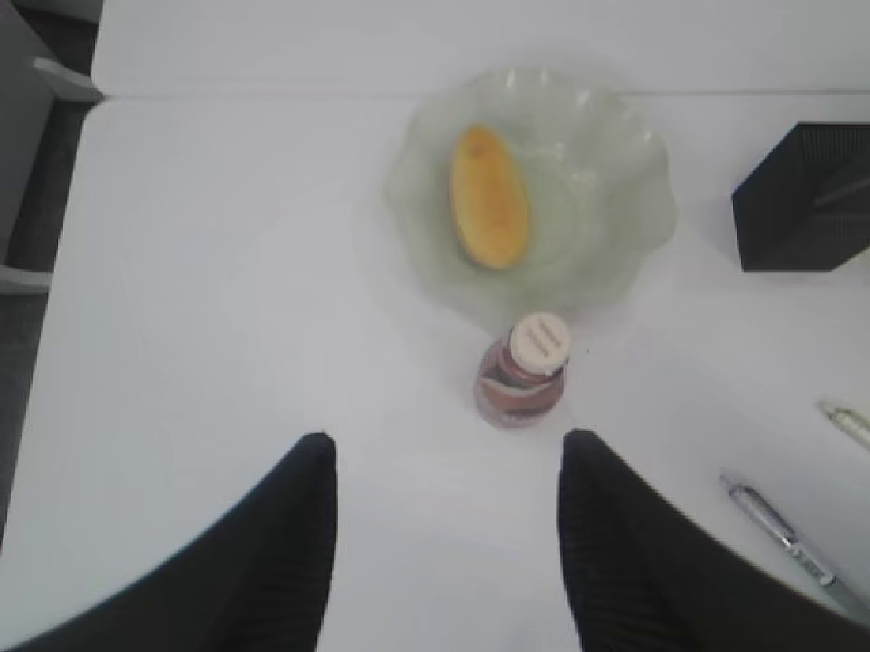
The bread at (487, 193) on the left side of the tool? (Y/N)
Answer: N.
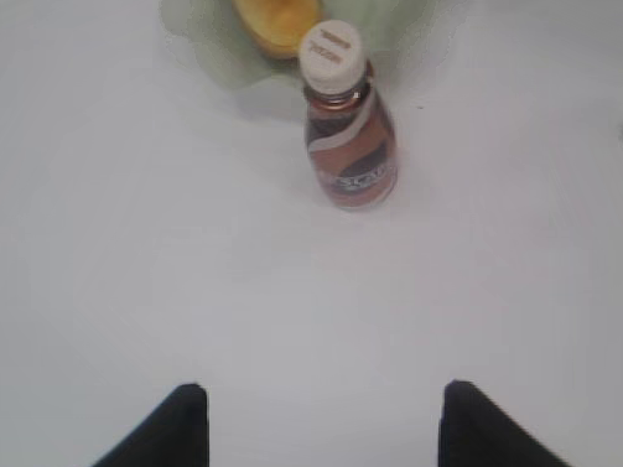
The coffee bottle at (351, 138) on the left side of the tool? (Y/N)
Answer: N.
